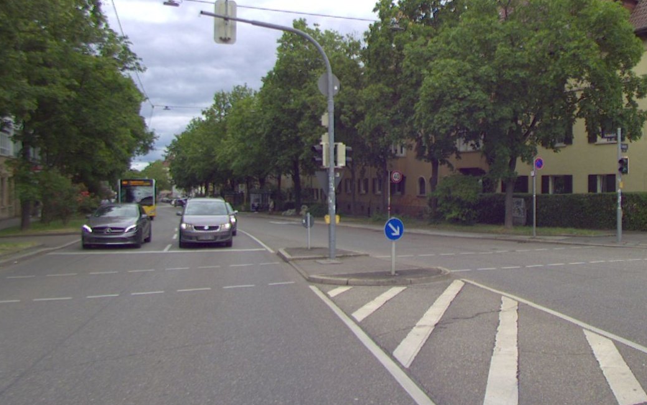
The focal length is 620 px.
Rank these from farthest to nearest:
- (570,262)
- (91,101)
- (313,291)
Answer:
(91,101), (570,262), (313,291)

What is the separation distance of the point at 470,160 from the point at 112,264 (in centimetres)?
2832

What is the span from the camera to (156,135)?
76.3 meters

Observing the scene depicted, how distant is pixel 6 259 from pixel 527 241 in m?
16.1

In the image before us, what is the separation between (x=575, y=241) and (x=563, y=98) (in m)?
5.56

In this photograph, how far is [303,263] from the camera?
14.3 m

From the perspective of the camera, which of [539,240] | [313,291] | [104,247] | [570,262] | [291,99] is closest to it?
[313,291]

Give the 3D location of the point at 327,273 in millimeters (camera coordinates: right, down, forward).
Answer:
(102, 1271, 11647)

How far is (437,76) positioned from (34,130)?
16883 mm

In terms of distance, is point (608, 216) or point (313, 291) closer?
point (313, 291)

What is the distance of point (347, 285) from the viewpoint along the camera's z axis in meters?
10.6

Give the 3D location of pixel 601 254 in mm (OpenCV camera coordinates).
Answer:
(7488, 1359, 15985)

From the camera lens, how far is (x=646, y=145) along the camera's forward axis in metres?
28.4

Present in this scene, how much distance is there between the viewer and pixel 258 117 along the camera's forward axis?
57511 millimetres

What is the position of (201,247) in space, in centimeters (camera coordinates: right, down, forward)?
(-386, 140, 2027)

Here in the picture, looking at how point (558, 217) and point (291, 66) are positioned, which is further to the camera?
point (291, 66)

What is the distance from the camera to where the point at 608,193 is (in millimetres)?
26404

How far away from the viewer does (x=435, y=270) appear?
1171cm

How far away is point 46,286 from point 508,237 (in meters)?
16.9

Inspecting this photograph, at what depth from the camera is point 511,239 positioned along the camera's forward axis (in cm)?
2269

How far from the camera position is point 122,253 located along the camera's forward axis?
18514 millimetres

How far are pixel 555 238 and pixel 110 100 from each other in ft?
79.5

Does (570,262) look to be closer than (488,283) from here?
No
